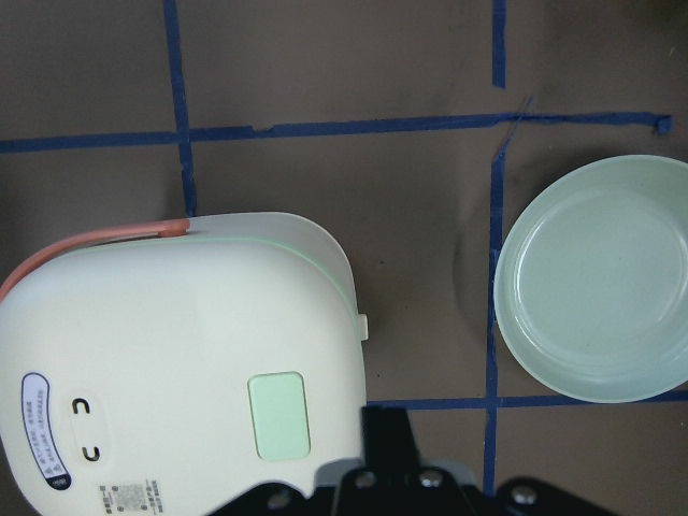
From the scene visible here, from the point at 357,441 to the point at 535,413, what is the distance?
0.251 meters

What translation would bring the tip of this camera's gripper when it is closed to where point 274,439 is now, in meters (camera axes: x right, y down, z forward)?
(-0.047, 0.027, 0.075)

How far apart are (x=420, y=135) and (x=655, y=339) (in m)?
0.252

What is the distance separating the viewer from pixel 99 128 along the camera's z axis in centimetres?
38.7

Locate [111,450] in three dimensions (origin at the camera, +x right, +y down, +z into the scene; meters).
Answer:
(-0.114, 0.094, 0.236)

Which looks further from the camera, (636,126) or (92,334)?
(636,126)

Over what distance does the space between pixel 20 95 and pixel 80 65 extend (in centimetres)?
5.4

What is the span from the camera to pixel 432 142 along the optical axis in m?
0.381

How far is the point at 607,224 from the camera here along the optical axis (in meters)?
0.382

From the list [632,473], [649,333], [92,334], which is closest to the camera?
[92,334]

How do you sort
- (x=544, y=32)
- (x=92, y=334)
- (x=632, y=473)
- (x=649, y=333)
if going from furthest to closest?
(x=632, y=473)
(x=649, y=333)
(x=544, y=32)
(x=92, y=334)

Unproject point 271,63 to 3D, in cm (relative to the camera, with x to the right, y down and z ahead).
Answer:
(-5.9, -14.3, 37.2)

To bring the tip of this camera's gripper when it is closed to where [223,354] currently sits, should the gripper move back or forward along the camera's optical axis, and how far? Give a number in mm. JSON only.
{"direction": "forward", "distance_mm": 67}

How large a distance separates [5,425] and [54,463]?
0.097 feet

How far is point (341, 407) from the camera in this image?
0.769 ft

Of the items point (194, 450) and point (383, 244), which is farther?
point (383, 244)

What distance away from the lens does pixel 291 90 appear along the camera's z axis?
1.232ft

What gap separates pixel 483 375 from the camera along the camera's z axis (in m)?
0.423

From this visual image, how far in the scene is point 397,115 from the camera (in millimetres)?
377

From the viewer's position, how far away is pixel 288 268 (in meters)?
0.233

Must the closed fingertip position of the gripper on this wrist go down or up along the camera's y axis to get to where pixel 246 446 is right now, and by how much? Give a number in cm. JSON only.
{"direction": "down", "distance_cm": 3.1}

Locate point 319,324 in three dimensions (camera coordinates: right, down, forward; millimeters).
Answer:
(-14, 32, 229)

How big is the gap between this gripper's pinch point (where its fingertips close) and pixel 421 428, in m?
0.295

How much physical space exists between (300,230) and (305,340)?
0.326 ft

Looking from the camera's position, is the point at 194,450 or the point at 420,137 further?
the point at 420,137

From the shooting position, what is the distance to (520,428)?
433 mm

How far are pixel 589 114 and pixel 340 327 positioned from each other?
0.888 ft
